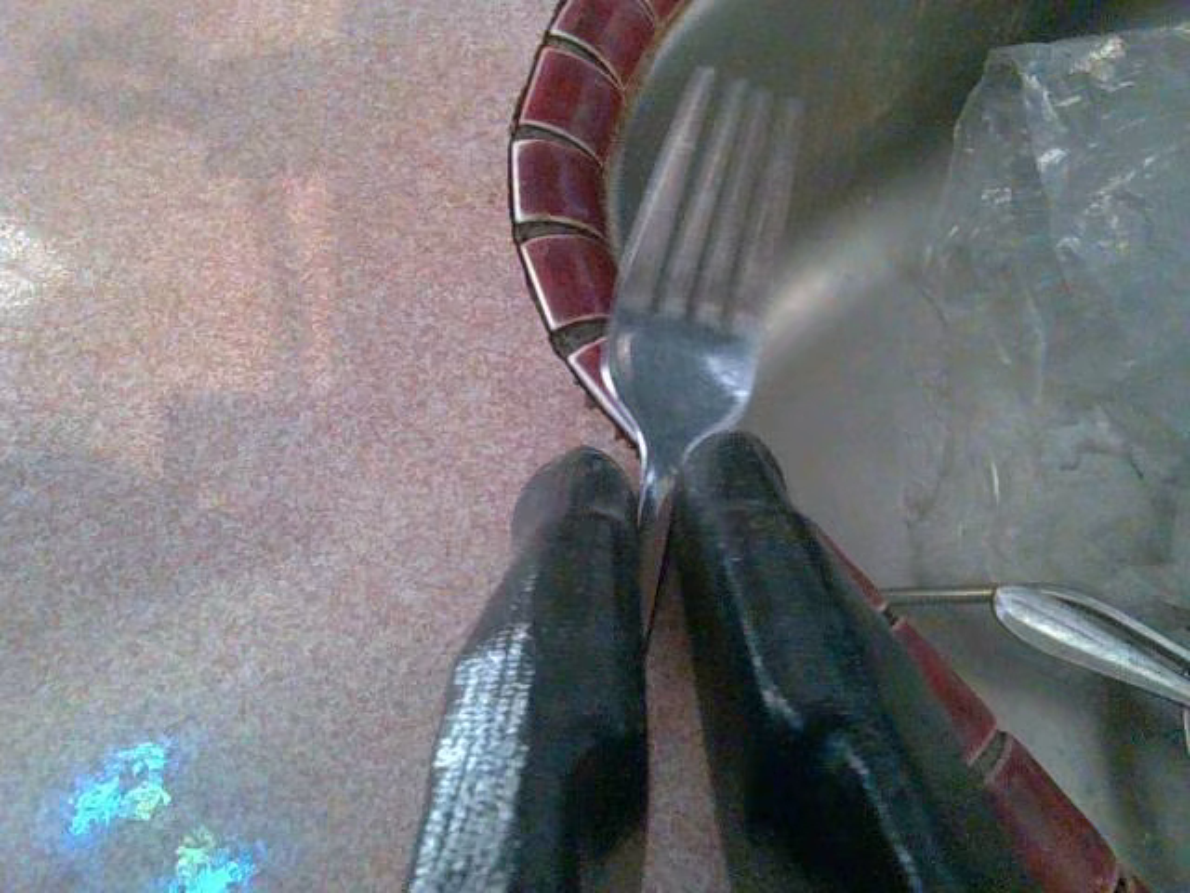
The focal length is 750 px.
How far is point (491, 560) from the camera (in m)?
0.100
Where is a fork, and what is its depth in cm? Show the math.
Location: (696, 261)
Edge pixels: (609, 335), (755, 365)
Apparent size = sqrt((755 - 609)**2 + (365 - 335)**2) = 149 px
Physical size ~ 2.3 cm
Distance from the camera = focal length * physical size / apparent size = 750 * 2.3 / 149 = 11.6 cm
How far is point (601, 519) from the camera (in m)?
0.084
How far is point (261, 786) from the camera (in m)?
0.093
